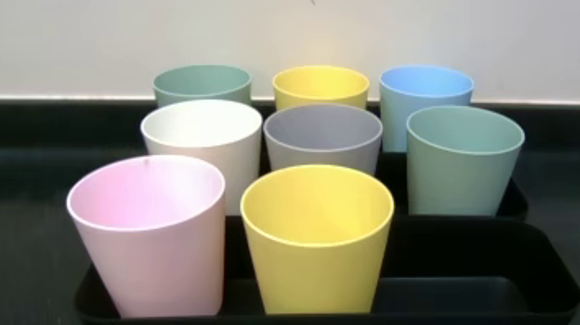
Is the yellow cup at pixel 314,208 narrow enough to fit between fingers with a 4 in opening? Reply YES or NO. Answer: YES
Where is the pink cup at pixel 147,208 relative to the shallow black rectangular tray at pixel 477,298 in the image, left or right? Answer: left
For the shallow black rectangular tray at pixel 477,298 to reach the location of the yellow cup at pixel 314,208, what distances along the camera's left/right, up/down and forward/back are needed? Answer in inches. Answer: 3.9 in to the left / 2.2 in up / 1.4 in back
To drag the pink cup at pixel 147,208 across to the shallow black rectangular tray at pixel 477,298, does it go up or down in the image? Answer: down
